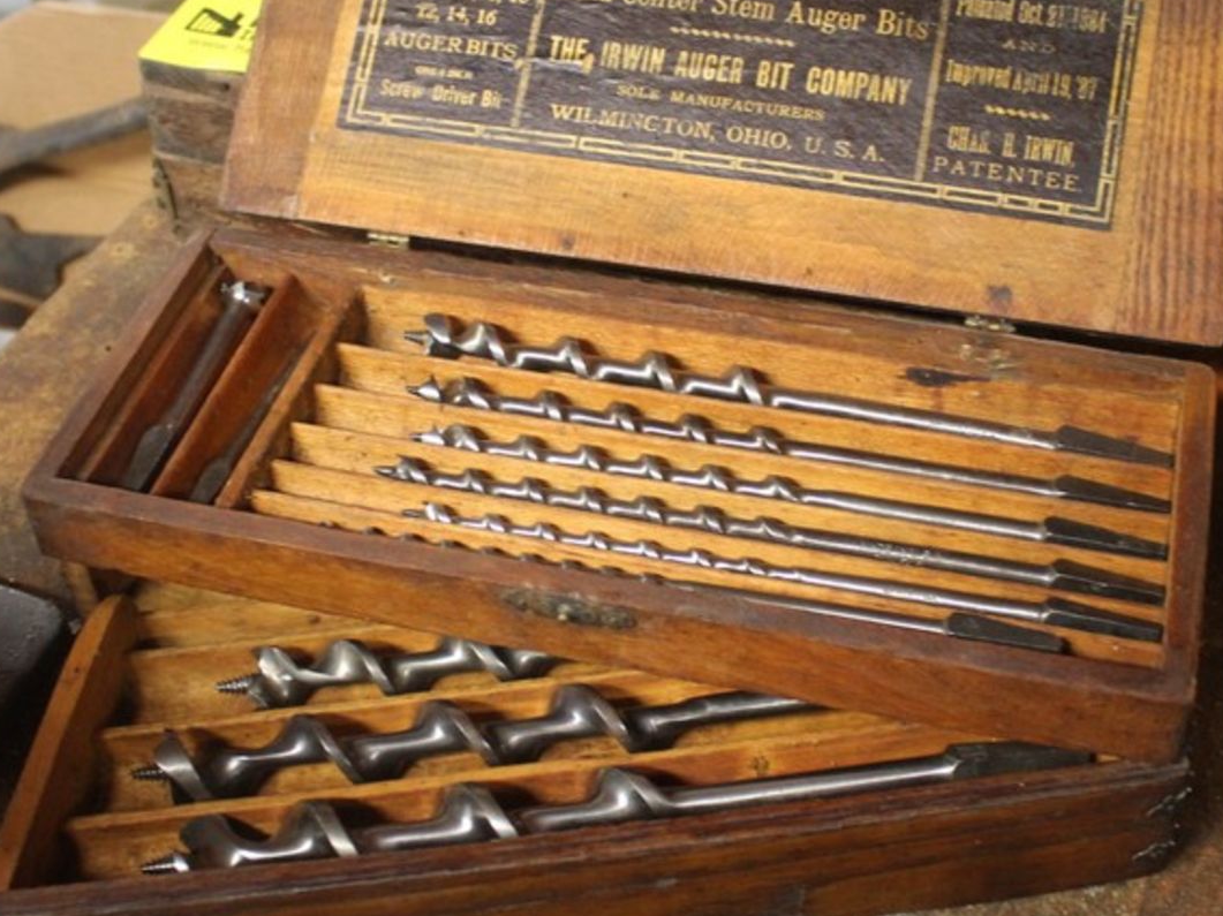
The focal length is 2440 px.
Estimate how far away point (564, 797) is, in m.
0.56
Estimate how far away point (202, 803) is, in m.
0.54
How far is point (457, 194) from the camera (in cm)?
62.7
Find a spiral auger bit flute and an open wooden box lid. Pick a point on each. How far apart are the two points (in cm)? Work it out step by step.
Spiral auger bit flute: at (599, 808), depth ≈ 54.2 cm
Open wooden box lid: at (765, 93), depth ≈ 61.3 cm
Difference across the image ≈ 17.1 cm
Depth difference = 61.3 − 54.2 = 7.1 cm
Straight-line distance = √(difference across the image² + depth difference²) = √(17.1² + 7.1²) = 18.5 cm
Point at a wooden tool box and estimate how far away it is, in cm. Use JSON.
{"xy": [658, 428], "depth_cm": 61.1}
